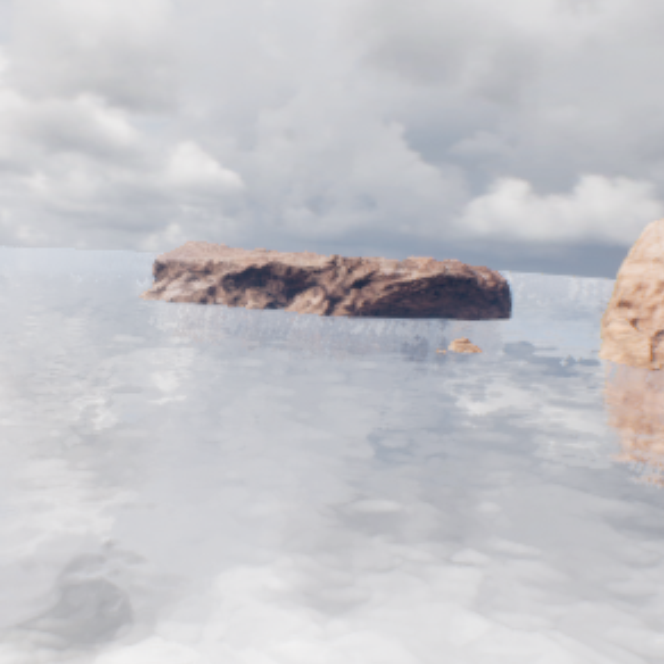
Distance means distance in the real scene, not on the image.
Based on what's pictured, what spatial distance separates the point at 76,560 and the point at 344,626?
720 inches

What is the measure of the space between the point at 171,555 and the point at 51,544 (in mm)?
8647

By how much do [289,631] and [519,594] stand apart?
16.5 metres

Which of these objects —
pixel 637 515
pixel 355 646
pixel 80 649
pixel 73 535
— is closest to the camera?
pixel 80 649

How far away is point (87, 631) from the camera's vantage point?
3957cm

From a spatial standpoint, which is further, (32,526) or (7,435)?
(7,435)

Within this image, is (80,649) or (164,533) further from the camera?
(164,533)

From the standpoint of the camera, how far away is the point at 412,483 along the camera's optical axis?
2746 inches

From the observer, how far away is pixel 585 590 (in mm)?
52536

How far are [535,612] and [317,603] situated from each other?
44.7 ft

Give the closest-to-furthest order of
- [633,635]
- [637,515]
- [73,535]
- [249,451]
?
[633,635]
[73,535]
[637,515]
[249,451]

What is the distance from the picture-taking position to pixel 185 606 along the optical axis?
43.6 meters

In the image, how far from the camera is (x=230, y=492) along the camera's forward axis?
205 feet

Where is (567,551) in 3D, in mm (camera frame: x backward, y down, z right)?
(-58471, 16374, 16735)

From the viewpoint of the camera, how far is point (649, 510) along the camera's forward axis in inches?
2730

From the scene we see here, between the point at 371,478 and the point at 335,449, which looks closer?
the point at 371,478

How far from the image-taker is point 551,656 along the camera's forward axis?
144ft

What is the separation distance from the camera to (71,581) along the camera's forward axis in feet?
146

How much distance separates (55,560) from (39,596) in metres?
4.76

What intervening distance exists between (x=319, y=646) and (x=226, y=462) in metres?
30.5

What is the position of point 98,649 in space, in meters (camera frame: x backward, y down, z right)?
(-38.07, 17.24, -12.82)

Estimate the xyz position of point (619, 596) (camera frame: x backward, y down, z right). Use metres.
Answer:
(-52.16, 17.40, 18.11)

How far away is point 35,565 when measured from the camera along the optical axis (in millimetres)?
45934
